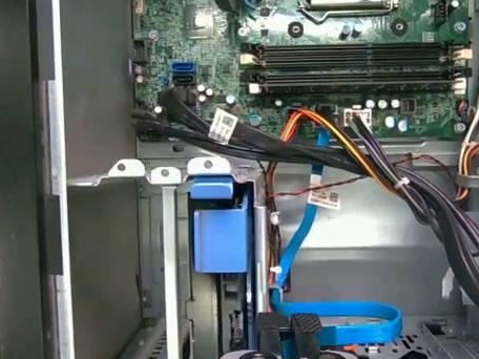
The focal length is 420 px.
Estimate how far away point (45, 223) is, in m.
0.162
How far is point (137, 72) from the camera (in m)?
0.304
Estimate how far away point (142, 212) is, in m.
0.327
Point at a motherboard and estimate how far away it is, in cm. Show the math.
Location: (269, 15)
Opposite edges: (133, 26), (467, 26)
Apparent size = 467 - 133 = 334 px
True size ~ 24.4 cm
Depth = focal length * true size / apparent size = 420 * 24.4 / 334 = 30.7 cm
